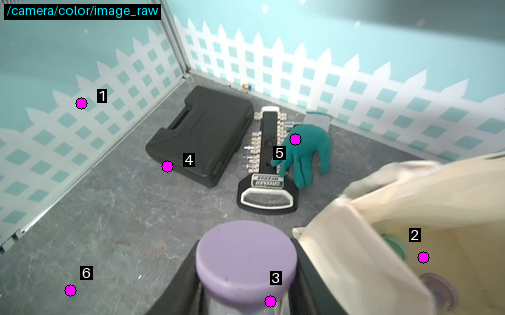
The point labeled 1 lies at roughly 482mm from the camera.
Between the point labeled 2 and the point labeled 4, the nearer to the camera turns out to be the point labeled 2.
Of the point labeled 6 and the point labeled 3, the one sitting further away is the point labeled 6.
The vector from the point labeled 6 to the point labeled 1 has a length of 417mm.
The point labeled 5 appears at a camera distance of 433mm.
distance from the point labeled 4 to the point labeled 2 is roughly 533mm
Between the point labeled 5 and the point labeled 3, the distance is 392mm.
